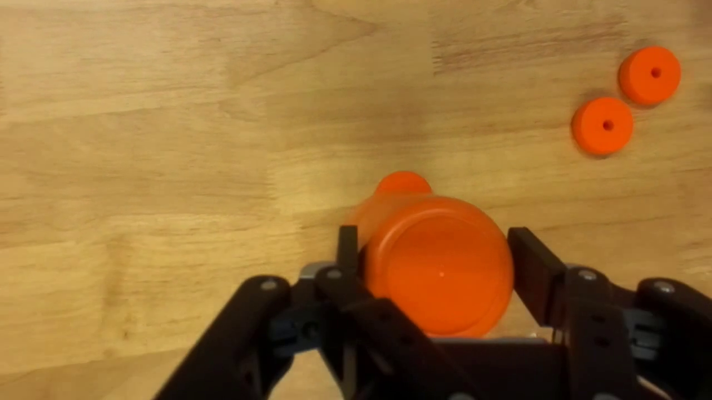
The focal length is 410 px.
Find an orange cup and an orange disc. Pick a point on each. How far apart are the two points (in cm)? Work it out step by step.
Orange cup: pixel (438, 267), depth ≈ 15.0 cm
Orange disc: pixel (648, 73), depth ≈ 26.4 cm
Offset in the image plane ≈ 19.1 cm
Depth offset = 26.4 - 15.0 = 11.4 cm
Distance = √(offset in the image plane² + depth offset²) = √(19.1² + 11.4²) = 22.2 cm
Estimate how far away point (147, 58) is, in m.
0.252
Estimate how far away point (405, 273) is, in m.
0.150
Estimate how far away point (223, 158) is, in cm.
25.6
